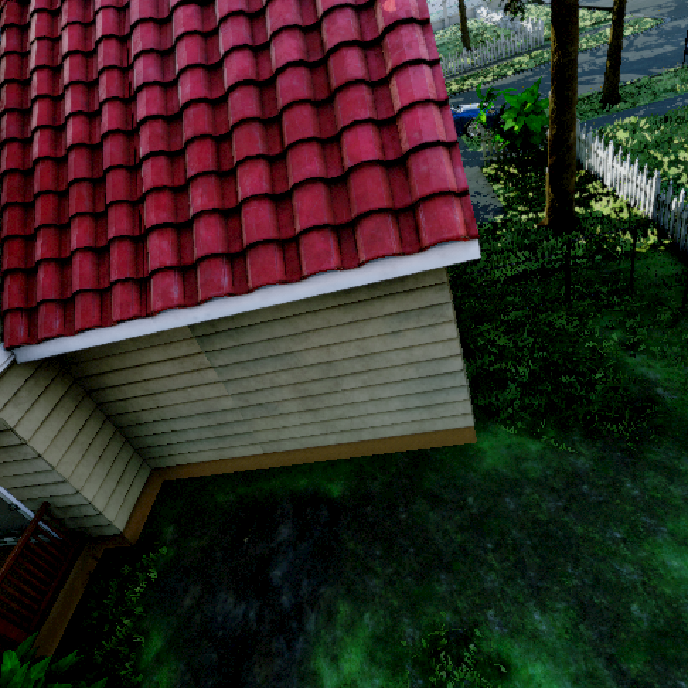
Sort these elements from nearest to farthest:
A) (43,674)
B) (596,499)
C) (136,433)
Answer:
(43,674) → (596,499) → (136,433)

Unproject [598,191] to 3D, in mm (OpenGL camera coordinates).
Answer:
(5672, 3434, -10477)

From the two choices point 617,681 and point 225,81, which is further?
point 225,81

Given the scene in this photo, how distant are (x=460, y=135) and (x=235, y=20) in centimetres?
1365

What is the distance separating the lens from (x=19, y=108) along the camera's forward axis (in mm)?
5362

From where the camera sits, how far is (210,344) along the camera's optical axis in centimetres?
544

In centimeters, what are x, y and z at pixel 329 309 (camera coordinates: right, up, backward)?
(-18, 39, -504)

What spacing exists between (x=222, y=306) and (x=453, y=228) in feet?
7.58

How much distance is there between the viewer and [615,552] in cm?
478

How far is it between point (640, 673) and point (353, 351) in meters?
3.85

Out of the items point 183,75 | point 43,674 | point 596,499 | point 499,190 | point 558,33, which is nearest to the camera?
point 43,674

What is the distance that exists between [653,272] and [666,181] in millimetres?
3606

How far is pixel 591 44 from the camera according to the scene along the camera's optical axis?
859 inches

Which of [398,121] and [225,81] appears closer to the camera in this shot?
[398,121]

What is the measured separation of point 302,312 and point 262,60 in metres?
2.66

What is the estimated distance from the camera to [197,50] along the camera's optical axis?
15.6 ft

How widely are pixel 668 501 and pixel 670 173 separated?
8505 mm

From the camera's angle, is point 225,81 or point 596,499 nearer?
point 225,81

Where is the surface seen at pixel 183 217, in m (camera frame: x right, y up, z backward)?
(-1.68, 1.32, -4.61)

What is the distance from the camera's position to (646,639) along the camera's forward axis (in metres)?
4.19

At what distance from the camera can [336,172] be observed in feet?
13.9

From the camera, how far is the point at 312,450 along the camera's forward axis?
21.7 feet

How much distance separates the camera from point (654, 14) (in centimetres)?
2289
